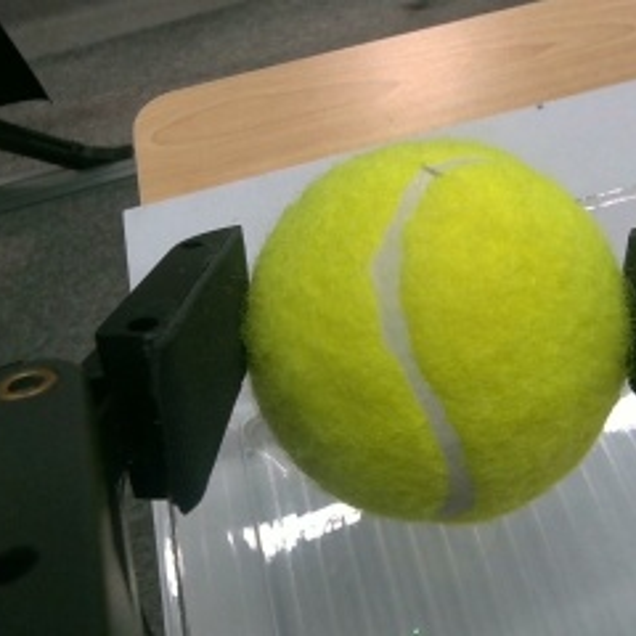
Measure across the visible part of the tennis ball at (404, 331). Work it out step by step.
Real size ≈ 6.6 cm
Edge pixels: (245, 331), (626, 331)
Size in the image = 626 - 245 = 381 px
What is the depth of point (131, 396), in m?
0.077
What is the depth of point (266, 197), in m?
0.259
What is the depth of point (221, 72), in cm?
128.2
